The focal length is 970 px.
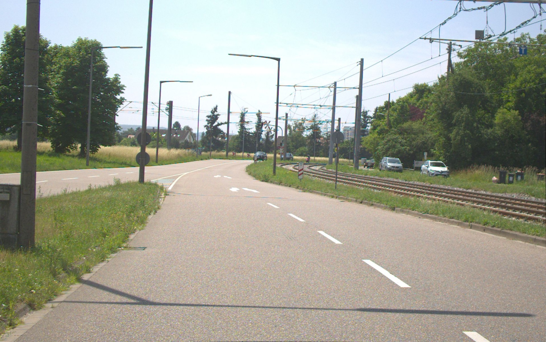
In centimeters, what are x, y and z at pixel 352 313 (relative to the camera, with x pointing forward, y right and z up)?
(946, 79, -141)

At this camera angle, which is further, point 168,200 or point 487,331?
point 168,200

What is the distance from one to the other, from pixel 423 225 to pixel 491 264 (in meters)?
8.20

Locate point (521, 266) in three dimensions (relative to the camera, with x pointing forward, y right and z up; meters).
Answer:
(14.27, 3.66, -1.43)

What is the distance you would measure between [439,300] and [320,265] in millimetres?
3272

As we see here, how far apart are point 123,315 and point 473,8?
94.0 feet

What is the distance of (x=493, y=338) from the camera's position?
27.1 ft

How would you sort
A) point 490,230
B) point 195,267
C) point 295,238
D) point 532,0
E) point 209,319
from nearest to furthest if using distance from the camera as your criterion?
point 209,319
point 195,267
point 295,238
point 490,230
point 532,0

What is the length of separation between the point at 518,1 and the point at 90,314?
30.0m

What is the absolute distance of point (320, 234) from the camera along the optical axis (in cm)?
1932

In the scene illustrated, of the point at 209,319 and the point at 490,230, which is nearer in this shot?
the point at 209,319

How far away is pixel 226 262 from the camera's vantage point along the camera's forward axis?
13.8 m

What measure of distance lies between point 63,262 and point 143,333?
3380 millimetres

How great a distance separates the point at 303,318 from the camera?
906cm

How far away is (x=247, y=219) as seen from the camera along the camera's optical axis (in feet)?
75.8

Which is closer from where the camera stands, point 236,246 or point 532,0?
point 236,246

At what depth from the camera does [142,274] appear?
1235cm

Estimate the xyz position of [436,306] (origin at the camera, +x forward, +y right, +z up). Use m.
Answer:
(9.98, 1.69, -1.41)

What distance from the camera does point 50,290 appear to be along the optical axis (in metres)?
10.0

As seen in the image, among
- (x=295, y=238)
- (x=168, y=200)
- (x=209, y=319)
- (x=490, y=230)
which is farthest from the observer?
(x=168, y=200)

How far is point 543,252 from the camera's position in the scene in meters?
16.5

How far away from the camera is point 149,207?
2414 centimetres

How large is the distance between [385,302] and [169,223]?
1169 cm
